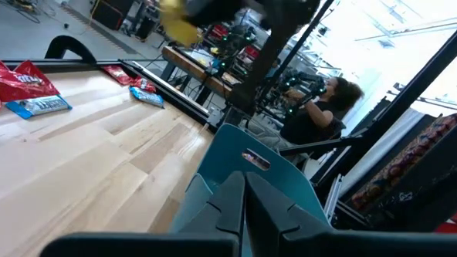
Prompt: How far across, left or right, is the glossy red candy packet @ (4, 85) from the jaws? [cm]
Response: left 31.1

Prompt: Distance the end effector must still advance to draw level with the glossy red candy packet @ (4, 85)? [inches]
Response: 9.7

